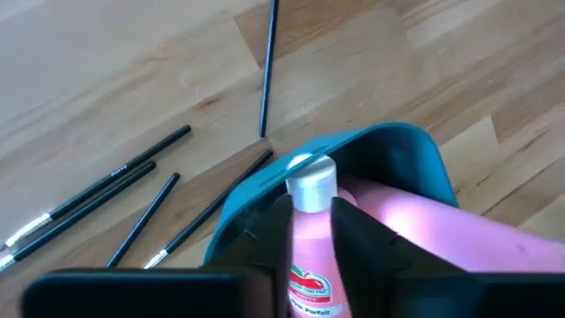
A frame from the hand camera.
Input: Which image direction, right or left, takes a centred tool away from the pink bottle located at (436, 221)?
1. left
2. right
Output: 1. left
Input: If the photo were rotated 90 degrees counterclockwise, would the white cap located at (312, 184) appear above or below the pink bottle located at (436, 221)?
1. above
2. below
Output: 2. below
